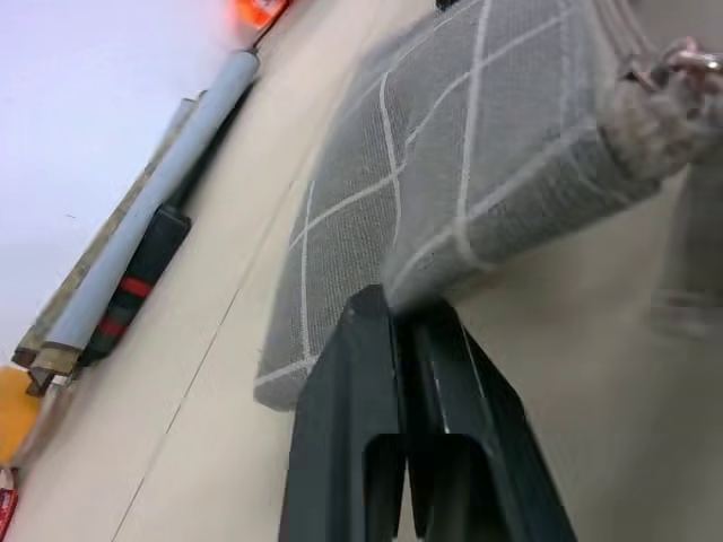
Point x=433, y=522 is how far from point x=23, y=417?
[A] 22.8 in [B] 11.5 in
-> A
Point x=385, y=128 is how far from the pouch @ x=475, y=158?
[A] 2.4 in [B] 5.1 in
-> A
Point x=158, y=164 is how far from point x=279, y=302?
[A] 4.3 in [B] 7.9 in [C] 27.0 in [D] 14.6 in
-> D
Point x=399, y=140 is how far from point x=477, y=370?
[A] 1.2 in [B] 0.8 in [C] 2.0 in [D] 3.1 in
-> D
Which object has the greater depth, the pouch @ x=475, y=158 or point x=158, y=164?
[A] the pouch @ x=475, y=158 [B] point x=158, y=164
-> B
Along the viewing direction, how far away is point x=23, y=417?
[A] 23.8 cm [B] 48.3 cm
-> B
